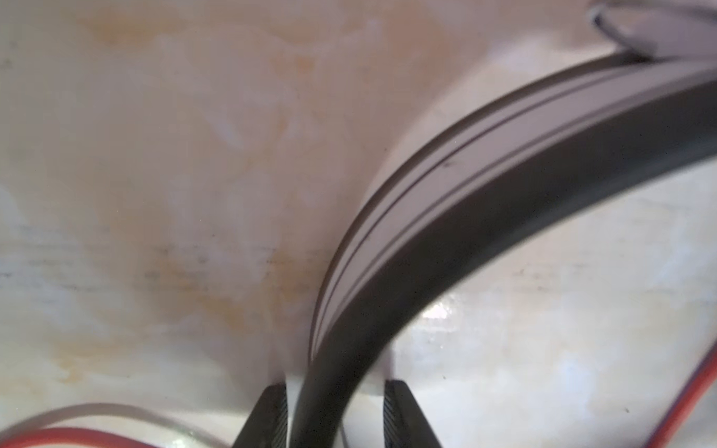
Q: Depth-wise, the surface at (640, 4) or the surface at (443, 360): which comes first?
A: The surface at (640, 4) is nearer the lens.
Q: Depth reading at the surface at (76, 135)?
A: That's 6.4 centimeters.
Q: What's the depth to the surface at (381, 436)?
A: It's roughly 11.0 centimeters from the lens.
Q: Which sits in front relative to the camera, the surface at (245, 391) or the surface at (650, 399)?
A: The surface at (245, 391) is closest.
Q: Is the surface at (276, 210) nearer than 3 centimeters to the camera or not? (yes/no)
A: No
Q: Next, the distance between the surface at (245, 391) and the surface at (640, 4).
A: Just about 12.5 centimeters.
